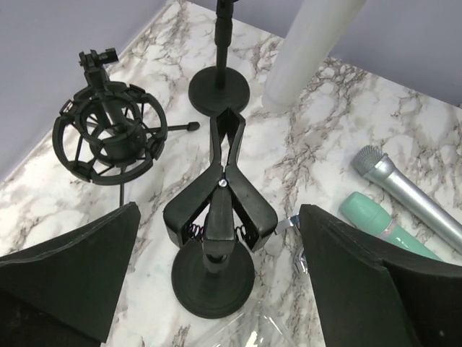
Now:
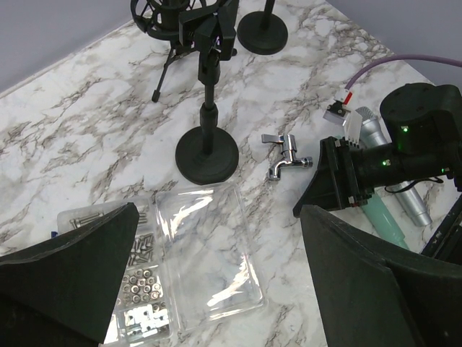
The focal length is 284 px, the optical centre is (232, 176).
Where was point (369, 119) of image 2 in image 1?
[380, 161]
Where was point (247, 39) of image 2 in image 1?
[206, 106]
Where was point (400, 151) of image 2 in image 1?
moved
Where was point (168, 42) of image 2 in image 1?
hidden
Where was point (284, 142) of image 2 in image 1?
hidden
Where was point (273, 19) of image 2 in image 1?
[228, 72]
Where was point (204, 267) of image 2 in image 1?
out of view
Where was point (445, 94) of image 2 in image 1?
moved
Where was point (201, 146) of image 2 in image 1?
[203, 268]
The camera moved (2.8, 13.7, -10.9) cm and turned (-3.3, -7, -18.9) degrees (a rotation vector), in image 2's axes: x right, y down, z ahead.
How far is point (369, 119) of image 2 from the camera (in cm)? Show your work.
Same point in image 1: (380, 161)
Lens distortion: small
Without the rotation = (380, 161) rotated by (3.3, 7, 18.9) degrees = (426, 202)
Parallax in y = 202 − 119 = 83 px
Pixels from centre = 202 − 176 = 26 px
Depth = (focal length × move down − pixels from centre × move ahead) ÷ parallax = (284 × 13.7 − 26 × (-10.9)) ÷ 83 = (3890.8 − (-283.4)) ÷ 83 = 4174.2 ÷ 83 = 50.3 cm
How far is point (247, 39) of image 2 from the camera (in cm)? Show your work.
Same point in image 1: (206, 106)
Lens distortion: small
Without the rotation = (206, 106) rotated by (3.3, 7, 18.9) degrees = (267, 90)
Parallax in y = 90 − 39 = 51 px
Pixels from centre = 90 − 176 = -86 px
Depth = (focal length × move down − pixels from centre × move ahead) ÷ parallax = (284 × 13.7 − (-86) × (-10.9)) ÷ 51 = (3890.8 − 937.4) ÷ 51 = 2953.4 ÷ 51 = 57.9 cm
